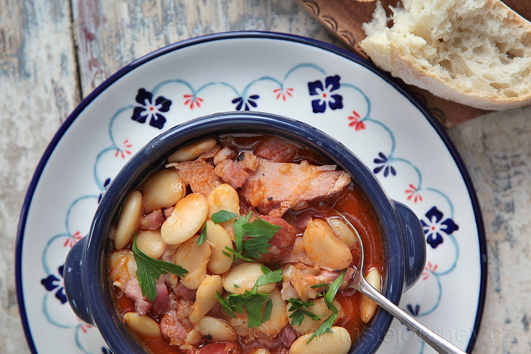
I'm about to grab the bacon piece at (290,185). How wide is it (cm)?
2.2
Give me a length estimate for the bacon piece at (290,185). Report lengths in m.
0.054
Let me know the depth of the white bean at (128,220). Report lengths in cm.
26.4
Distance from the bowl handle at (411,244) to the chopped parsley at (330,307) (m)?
0.052
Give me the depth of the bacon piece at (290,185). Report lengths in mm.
269
